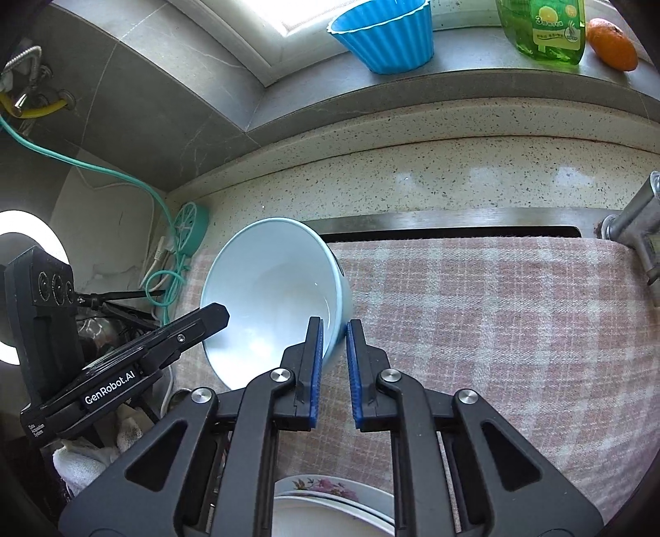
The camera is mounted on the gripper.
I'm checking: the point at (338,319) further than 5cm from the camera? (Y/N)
Y.

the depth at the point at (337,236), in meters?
0.287m.

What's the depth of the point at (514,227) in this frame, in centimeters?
18.9cm.

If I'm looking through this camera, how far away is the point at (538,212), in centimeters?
17.9cm.

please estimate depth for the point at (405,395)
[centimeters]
6.8cm.

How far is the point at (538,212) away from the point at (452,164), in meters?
0.107m.

